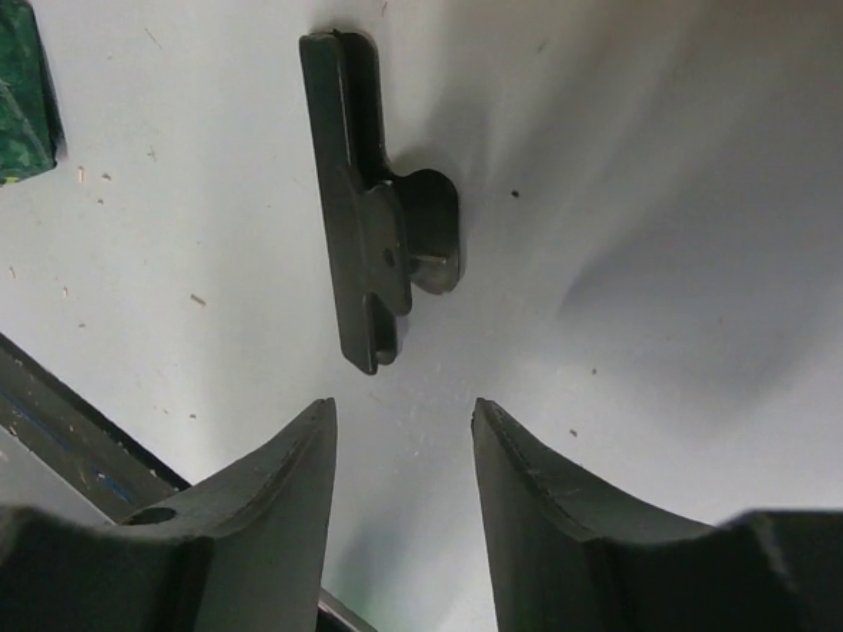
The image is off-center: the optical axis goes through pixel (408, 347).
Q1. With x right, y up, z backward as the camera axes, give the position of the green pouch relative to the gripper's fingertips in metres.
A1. (-0.155, 0.100, -0.064)

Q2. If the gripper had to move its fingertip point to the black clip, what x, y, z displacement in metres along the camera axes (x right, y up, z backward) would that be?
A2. (-0.003, 0.049, 0.002)

